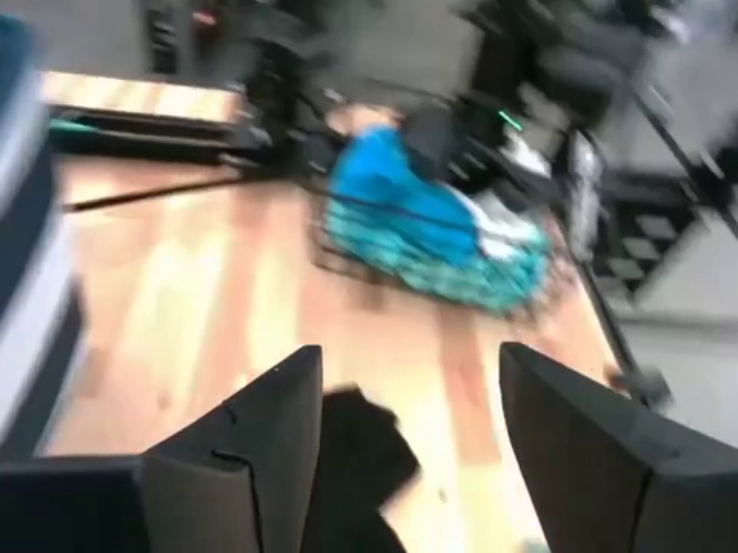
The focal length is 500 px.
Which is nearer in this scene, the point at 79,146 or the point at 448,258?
the point at 448,258

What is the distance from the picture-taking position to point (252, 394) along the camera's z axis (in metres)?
0.08

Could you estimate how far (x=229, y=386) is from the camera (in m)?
0.42

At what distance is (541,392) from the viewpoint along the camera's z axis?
0.08 m

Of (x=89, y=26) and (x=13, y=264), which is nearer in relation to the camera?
(x=13, y=264)

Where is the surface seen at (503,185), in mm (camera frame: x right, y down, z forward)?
(119, -81, 441)

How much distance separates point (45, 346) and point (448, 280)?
32.9cm

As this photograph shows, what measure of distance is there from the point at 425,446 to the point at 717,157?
57.8 cm

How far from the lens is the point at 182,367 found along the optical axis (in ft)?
1.39

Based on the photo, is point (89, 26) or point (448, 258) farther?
point (89, 26)

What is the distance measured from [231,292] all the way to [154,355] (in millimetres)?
93

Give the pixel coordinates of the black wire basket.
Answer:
[339,248]

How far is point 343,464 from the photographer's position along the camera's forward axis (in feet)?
1.26

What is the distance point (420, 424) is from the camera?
1.374 feet

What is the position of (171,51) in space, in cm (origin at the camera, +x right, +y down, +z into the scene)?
(-90.6, -103.4, 228.5)

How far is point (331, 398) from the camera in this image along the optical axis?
42.0 centimetres

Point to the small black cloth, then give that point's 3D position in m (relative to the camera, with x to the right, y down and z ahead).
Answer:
(362, 447), at (-0.005, 0.136, 0.394)

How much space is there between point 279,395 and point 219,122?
0.67 m

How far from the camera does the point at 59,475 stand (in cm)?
3.5
